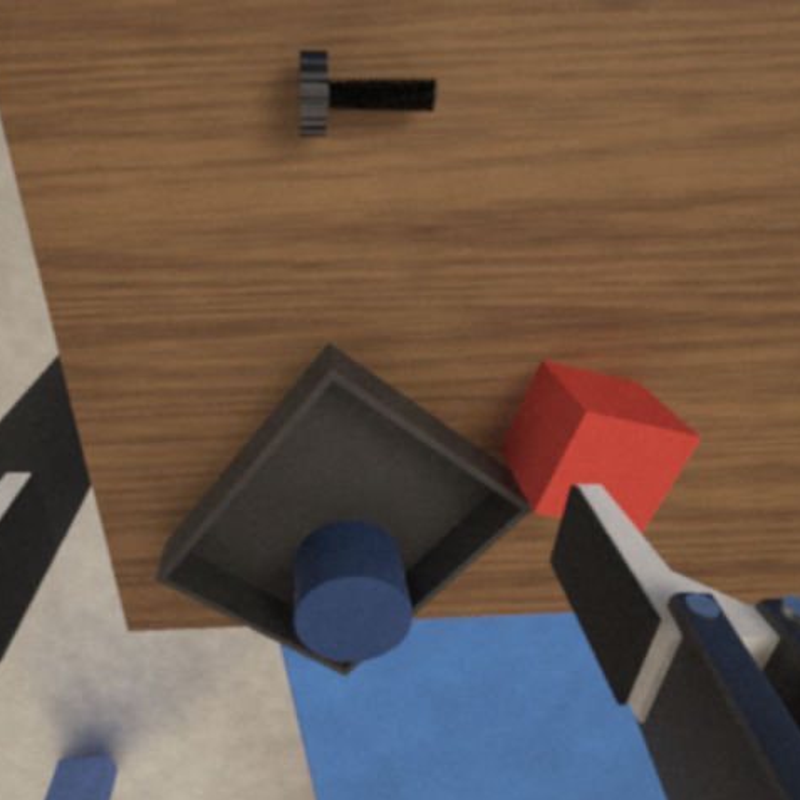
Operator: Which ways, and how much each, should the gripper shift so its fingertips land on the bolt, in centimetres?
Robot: right by 1.7 cm, up by 7.6 cm and forward by 15.1 cm
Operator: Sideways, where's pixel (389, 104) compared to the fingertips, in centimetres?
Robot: right by 3.0 cm
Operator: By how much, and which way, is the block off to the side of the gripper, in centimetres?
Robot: right by 12.1 cm
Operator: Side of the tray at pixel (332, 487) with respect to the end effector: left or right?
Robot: right
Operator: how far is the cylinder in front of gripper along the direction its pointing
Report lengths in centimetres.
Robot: 11.8 cm
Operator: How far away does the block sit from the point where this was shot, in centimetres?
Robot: 25.7 cm
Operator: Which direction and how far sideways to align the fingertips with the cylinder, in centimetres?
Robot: right by 2.1 cm
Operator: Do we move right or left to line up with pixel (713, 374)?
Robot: right
